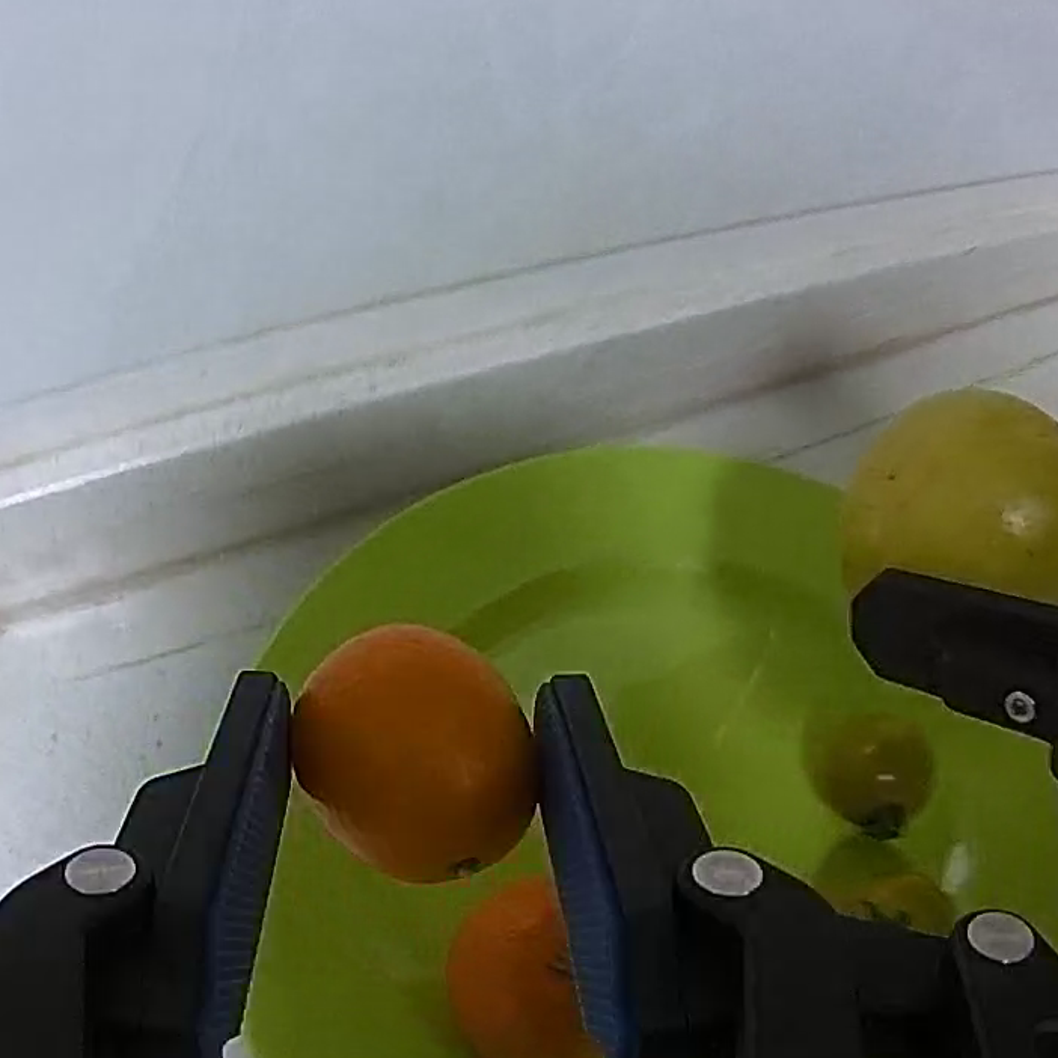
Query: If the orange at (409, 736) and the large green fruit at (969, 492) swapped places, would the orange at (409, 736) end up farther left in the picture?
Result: no
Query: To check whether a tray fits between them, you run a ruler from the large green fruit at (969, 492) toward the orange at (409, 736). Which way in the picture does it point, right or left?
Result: left
